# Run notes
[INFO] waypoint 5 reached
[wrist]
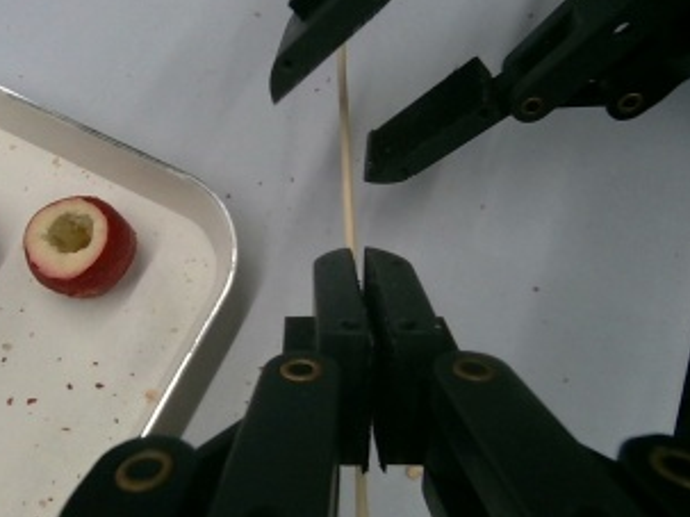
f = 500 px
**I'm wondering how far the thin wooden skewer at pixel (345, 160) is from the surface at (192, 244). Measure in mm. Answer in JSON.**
{"value_mm": 62}

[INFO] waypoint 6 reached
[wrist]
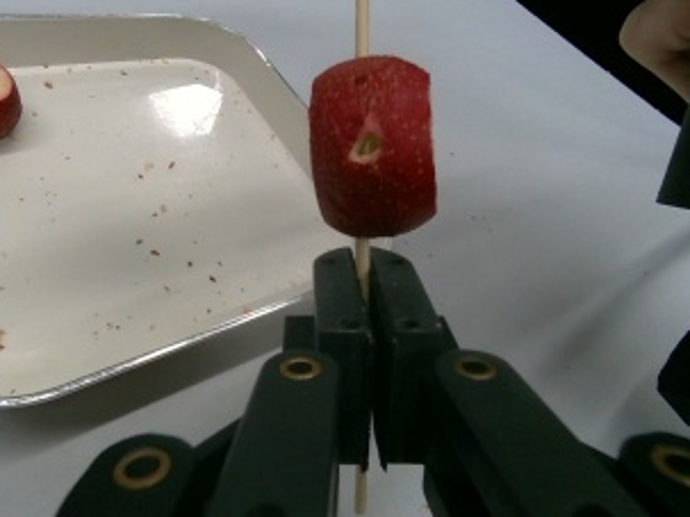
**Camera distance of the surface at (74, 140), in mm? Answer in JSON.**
{"value_mm": 170}

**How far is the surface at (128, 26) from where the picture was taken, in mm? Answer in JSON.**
{"value_mm": 202}

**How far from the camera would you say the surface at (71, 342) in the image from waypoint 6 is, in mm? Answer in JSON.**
{"value_mm": 129}

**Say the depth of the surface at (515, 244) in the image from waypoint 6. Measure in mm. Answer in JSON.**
{"value_mm": 232}

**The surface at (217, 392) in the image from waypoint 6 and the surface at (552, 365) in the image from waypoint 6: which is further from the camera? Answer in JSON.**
{"value": "surface at (552, 365) in the image from waypoint 6"}

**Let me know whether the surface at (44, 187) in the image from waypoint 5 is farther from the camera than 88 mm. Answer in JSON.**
{"value": true}

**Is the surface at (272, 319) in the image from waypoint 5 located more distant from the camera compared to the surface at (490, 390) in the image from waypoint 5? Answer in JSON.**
{"value": true}

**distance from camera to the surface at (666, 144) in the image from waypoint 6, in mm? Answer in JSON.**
{"value_mm": 366}

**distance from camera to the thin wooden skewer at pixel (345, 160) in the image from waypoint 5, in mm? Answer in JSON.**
{"value_mm": 178}

